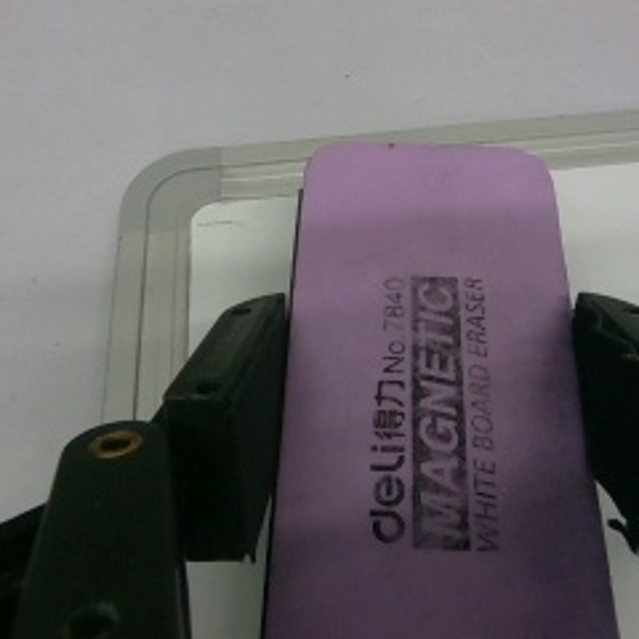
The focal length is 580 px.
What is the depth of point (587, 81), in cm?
17.8
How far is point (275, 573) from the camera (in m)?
0.075
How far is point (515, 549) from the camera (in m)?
0.077
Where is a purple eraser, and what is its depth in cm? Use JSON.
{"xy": [440, 528], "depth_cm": 7.8}
